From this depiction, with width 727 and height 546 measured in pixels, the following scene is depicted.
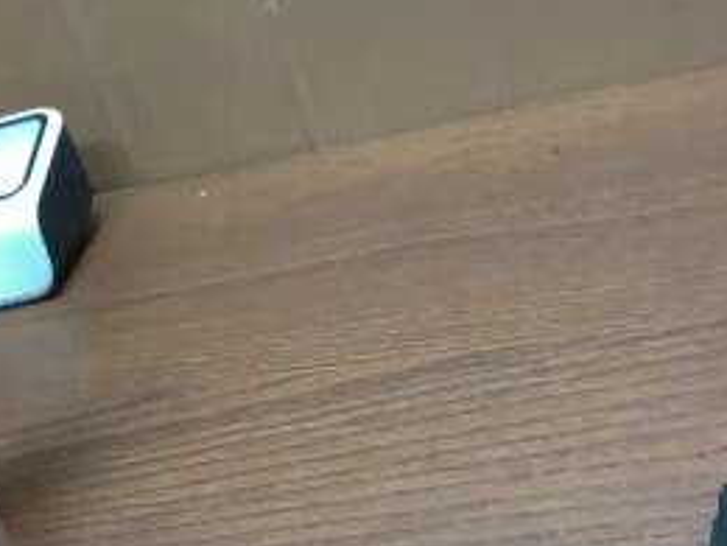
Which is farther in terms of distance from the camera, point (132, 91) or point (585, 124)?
point (132, 91)

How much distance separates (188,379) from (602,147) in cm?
27.1

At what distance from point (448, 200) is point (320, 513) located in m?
0.232

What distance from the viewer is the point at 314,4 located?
0.594 metres

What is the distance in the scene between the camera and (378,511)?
350mm

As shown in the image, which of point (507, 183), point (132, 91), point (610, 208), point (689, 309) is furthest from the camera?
point (132, 91)

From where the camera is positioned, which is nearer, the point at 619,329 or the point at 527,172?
the point at 619,329

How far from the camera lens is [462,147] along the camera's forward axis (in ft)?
1.926

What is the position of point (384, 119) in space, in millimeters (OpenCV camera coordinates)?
(14, -109, 636)

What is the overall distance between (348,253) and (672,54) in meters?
0.253

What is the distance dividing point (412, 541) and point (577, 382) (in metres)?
0.097

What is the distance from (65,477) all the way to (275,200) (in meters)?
0.245

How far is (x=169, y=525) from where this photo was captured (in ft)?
1.220

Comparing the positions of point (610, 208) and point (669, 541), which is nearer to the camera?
point (669, 541)

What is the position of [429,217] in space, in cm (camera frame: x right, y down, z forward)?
(3.6, -3.3, 52.2)

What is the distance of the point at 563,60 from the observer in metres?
0.596

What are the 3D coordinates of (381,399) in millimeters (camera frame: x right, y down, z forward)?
(7, 53, 402)

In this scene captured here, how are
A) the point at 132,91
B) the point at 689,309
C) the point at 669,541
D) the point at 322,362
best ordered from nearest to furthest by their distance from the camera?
the point at 669,541, the point at 689,309, the point at 322,362, the point at 132,91

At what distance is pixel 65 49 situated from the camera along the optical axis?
636 mm

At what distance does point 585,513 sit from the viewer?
0.326 meters

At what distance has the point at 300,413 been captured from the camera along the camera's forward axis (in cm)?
40.9

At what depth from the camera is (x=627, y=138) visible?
21.18 inches

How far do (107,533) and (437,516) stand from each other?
0.138 metres
